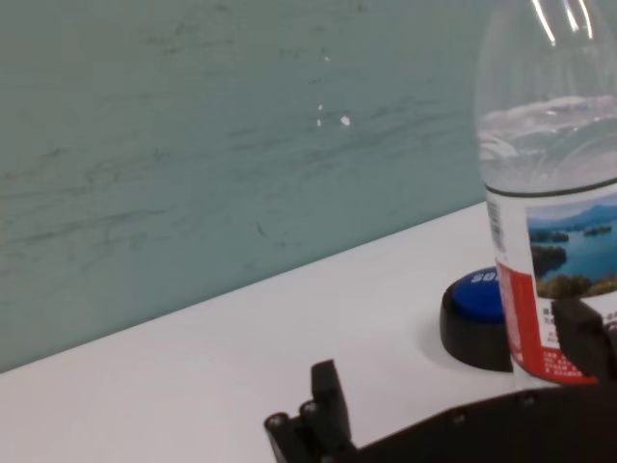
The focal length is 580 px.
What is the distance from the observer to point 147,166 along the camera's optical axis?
0.493m

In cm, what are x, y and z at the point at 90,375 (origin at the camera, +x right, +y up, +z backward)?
(-17.5, -10.3, -45.3)

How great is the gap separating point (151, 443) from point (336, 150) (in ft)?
1.018

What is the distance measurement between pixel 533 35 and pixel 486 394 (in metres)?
0.190

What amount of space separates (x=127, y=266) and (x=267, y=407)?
0.216 m

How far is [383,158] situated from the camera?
0.570 meters

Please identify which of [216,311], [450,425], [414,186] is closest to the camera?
[450,425]

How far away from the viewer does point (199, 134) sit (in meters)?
0.501

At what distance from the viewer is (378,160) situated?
1.865 feet

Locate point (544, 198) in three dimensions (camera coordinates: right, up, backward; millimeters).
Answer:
(90, 17, -231)

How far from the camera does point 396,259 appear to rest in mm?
530

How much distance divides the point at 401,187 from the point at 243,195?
16.4 cm

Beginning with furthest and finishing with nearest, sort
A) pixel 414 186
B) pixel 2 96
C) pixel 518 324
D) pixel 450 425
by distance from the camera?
pixel 414 186
pixel 2 96
pixel 518 324
pixel 450 425

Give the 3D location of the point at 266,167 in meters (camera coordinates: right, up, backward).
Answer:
(-0.045, 0.069, -0.530)

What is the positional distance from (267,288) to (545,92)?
13.68 inches

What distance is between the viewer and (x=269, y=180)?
0.534m

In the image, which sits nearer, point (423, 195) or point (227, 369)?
point (227, 369)

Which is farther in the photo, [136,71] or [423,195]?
[423,195]

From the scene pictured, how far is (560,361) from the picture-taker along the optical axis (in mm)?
254

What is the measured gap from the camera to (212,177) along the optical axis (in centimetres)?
51.5

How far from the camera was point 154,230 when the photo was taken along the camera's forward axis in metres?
0.508

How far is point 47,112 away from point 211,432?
11.06 inches

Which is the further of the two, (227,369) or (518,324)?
(227,369)
